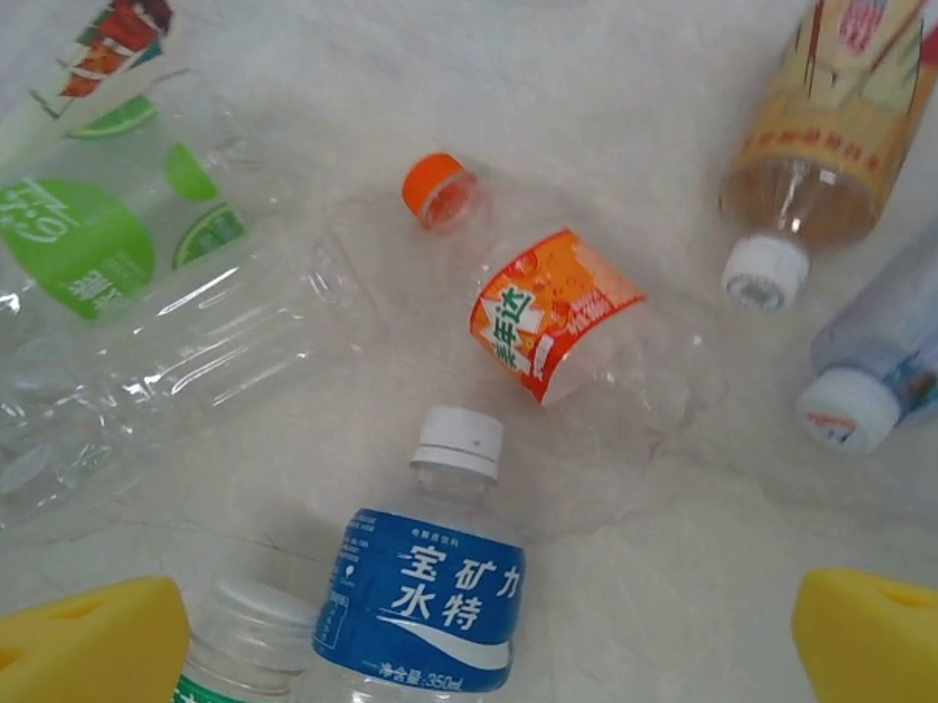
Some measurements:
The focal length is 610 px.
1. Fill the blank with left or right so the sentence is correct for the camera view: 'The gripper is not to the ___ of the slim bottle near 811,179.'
right
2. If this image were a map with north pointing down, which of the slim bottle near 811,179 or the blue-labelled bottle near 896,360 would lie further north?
the blue-labelled bottle
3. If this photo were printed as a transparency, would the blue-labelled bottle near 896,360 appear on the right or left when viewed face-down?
left
